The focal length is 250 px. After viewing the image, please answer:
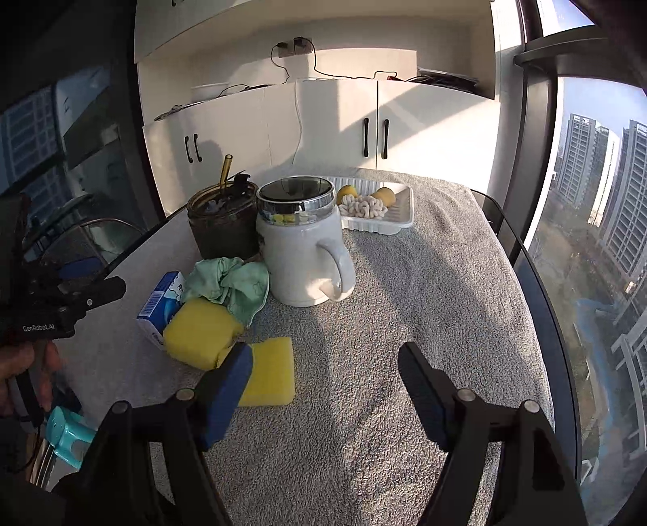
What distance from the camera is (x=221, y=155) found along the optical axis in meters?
0.858

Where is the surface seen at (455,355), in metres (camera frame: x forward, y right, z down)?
(0.211, 0.129, 0.073)

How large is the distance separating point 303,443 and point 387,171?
682mm

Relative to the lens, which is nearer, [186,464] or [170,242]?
[186,464]

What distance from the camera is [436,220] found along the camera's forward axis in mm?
415

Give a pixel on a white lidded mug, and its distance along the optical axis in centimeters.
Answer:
[301,251], 22.2 centimeters

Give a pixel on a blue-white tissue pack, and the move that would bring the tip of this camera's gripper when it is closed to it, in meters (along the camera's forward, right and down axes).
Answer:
(159,301), offset (0.077, -0.164, -0.016)

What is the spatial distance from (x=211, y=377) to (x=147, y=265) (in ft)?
1.238

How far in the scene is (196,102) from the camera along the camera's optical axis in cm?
74.5

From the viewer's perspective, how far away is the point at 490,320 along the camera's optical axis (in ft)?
0.777

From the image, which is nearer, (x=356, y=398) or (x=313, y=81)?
(x=356, y=398)

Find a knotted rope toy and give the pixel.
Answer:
(362, 206)

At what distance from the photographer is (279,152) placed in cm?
79.5

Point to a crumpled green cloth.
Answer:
(230,281)

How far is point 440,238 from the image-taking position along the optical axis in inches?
14.48

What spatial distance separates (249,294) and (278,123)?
0.750m

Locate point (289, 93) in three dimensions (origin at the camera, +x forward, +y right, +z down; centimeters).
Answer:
(63.8, -11.5, -61.7)

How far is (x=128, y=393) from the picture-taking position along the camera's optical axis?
178 mm

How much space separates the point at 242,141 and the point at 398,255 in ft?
2.603

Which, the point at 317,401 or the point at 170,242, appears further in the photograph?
the point at 170,242

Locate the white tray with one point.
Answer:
[398,216]

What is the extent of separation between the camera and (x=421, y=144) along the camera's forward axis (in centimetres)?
63.6
